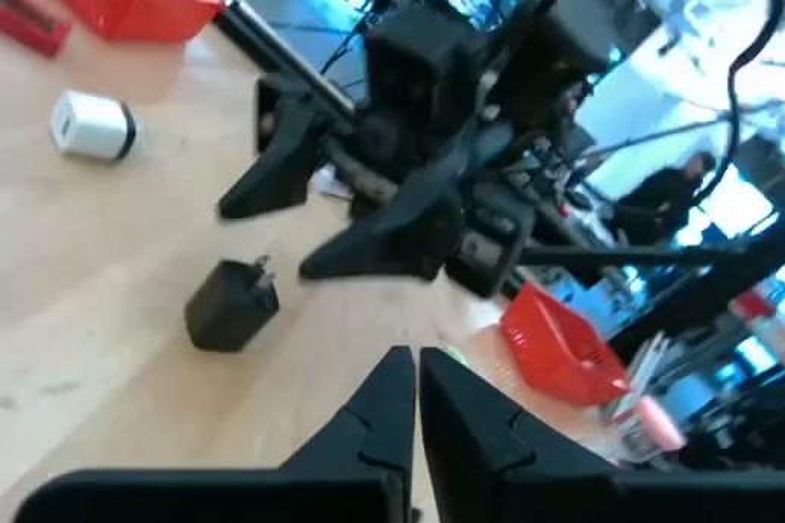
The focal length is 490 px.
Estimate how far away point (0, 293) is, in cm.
20.0
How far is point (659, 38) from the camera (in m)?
3.875
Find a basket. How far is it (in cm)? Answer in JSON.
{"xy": [567, 361], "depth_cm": 48.8}
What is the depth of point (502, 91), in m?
0.285
